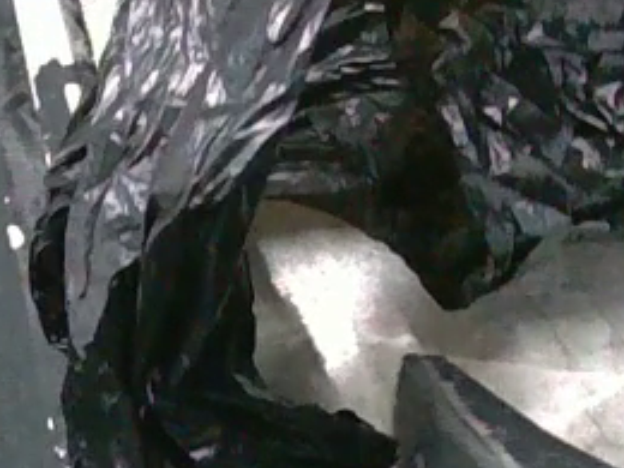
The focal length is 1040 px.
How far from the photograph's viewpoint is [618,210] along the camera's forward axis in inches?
5.47

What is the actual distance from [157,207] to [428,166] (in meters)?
0.055

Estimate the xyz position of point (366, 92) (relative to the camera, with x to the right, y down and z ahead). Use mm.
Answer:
(7, -20, 153)

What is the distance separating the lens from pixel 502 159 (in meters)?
0.140

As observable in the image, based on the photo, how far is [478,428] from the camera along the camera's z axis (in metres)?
0.110

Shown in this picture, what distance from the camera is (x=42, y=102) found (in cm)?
19.9

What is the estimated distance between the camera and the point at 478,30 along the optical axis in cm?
14.2

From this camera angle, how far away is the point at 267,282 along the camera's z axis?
0.173 metres

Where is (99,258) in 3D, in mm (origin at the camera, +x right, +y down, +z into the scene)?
(-22, 2, 106)

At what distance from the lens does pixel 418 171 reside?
0.147 meters

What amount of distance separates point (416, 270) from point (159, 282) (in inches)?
2.31

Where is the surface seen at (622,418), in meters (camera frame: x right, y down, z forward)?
(0.043, 0.026, 0.149)

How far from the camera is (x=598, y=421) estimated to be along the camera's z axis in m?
0.150

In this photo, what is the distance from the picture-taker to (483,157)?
5.51 inches

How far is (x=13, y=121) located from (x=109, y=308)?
0.107m
